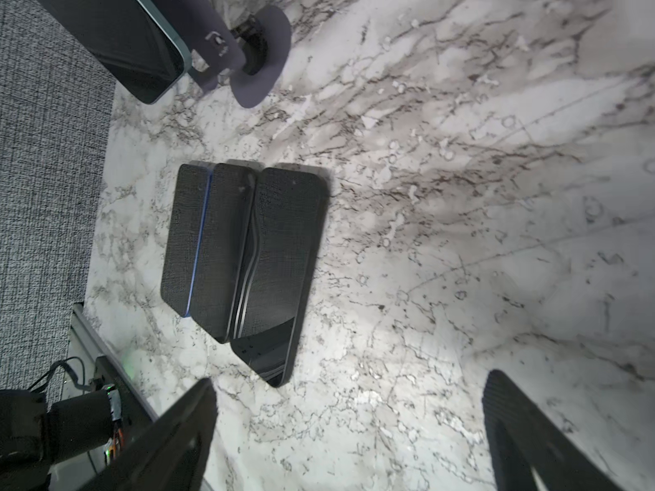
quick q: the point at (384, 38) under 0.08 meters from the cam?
No
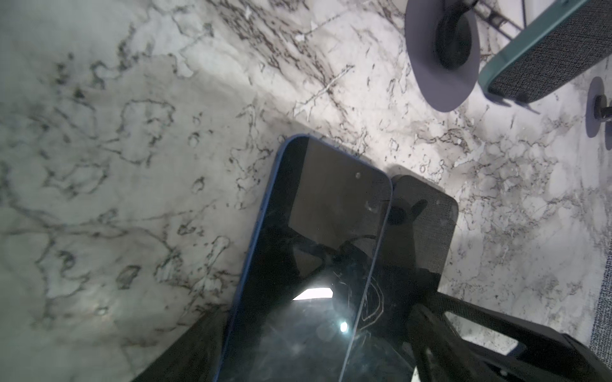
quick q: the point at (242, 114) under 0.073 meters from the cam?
No
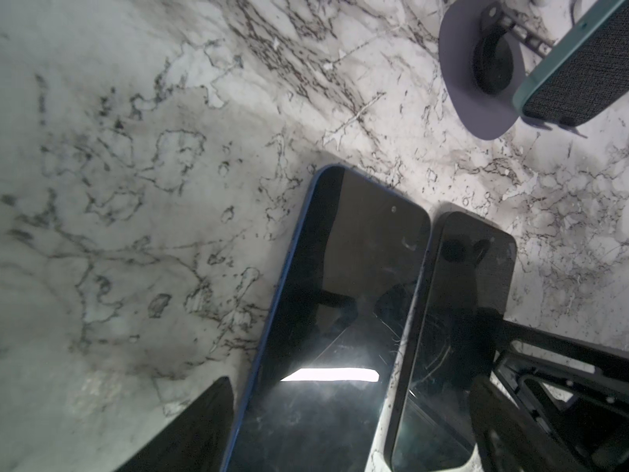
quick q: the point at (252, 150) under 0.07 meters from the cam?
No
